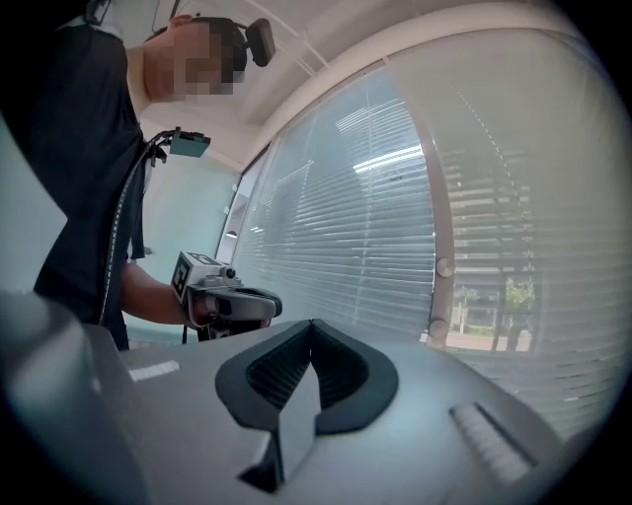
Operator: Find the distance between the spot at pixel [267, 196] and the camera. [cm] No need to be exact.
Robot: 84 centimetres
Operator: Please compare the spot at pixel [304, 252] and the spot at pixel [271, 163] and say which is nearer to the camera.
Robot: the spot at pixel [304, 252]
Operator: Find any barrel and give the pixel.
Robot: can't see any barrel
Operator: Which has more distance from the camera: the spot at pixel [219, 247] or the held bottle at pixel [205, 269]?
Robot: no held bottle visible
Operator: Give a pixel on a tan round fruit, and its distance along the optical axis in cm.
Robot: no tan round fruit visible
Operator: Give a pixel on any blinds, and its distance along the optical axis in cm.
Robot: [346, 228], 39 centimetres
